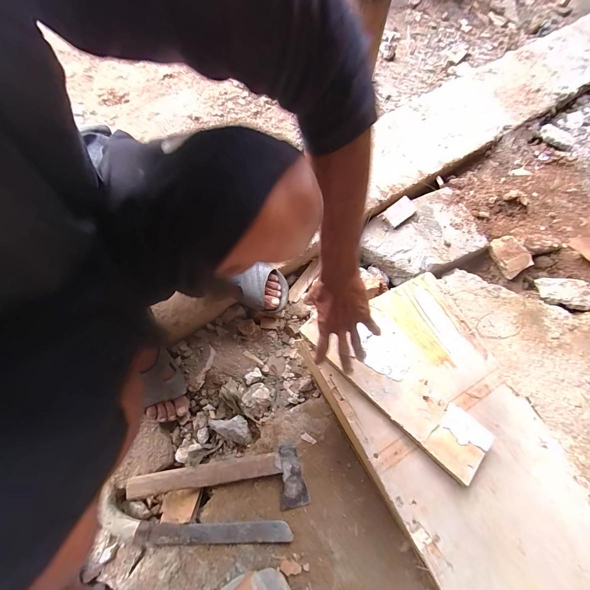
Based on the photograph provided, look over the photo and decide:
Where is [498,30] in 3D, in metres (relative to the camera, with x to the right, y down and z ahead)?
(0.850, -1.108, 1.181)

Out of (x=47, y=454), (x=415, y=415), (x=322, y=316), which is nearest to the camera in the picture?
(x=47, y=454)

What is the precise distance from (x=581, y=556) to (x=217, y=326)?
2.563 feet

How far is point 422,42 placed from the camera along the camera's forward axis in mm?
1107

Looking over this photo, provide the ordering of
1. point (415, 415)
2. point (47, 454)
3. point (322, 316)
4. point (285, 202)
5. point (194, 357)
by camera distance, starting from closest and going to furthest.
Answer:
point (285, 202)
point (47, 454)
point (322, 316)
point (415, 415)
point (194, 357)

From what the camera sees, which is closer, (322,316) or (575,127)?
(322,316)

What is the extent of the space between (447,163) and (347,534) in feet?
2.971

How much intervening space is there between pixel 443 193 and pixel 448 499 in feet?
2.284

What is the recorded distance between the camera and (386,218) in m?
0.727

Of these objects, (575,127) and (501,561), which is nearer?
(501,561)

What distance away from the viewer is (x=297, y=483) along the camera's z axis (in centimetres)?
52.8

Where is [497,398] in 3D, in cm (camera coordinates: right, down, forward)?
(40.5, 20.8, 56.5)

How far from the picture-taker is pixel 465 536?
46.1 centimetres

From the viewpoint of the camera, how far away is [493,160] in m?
0.834

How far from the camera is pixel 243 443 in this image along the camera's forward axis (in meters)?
0.580

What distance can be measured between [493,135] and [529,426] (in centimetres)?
79.0

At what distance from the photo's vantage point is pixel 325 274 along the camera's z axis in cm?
41.7

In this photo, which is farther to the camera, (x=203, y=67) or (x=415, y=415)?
(x=415, y=415)

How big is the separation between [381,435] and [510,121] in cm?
97.5

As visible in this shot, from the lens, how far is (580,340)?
0.646 meters

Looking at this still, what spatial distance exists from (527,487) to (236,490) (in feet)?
1.728

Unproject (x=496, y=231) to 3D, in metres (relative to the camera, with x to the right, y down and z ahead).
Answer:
(0.527, -0.167, 0.740)

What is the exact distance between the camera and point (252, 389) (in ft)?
2.009
